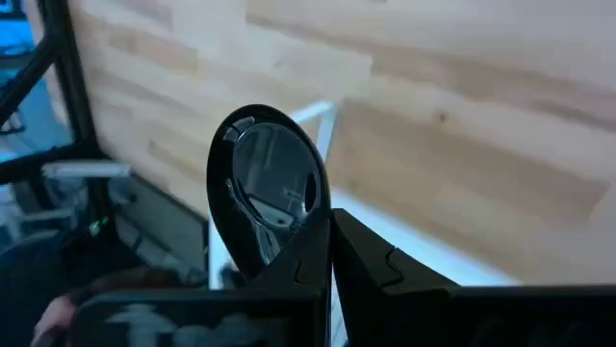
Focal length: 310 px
Operator: Can you measure point x=269, y=124 to point x=561, y=143 in meters? Leave out the unit.
Robot: 0.226
Operator: Kindly provide the distance between point x=304, y=124 and point x=60, y=123. (in meters) Leave out the unit.
Robot: 0.714
Operator: Distance between point x=367, y=46 and point x=497, y=269 please
(in meters) Leave out the unit.
Robot: 0.237
Operator: Please compare point x=269, y=124 and point x=497, y=269 and say which is nearer to the camera.
Robot: point x=269, y=124
Operator: depth of point x=367, y=46
(in meters) Leave out the unit.
Robot: 0.280
Operator: So how far away from us is point x=304, y=124 in this picture in meters? Leave out the unit.
Robot: 0.351
Operator: Which one's further back, point x=561, y=143 or point x=60, y=123?
Robot: point x=60, y=123
Operator: Camera-to-point x=568, y=154 range in meters? Leave out the unit.
Robot: 0.226
